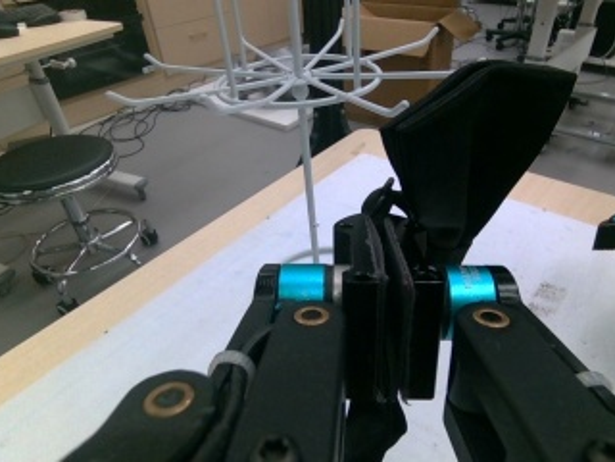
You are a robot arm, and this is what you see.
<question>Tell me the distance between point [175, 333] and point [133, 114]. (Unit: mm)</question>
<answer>2422</answer>
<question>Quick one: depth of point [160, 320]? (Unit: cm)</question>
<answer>38</answer>
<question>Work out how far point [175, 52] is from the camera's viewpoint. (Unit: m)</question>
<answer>2.65</answer>
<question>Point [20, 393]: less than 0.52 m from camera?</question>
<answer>yes</answer>
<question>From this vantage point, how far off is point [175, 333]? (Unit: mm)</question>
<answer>364</answer>
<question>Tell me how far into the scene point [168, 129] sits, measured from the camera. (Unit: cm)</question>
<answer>228</answer>
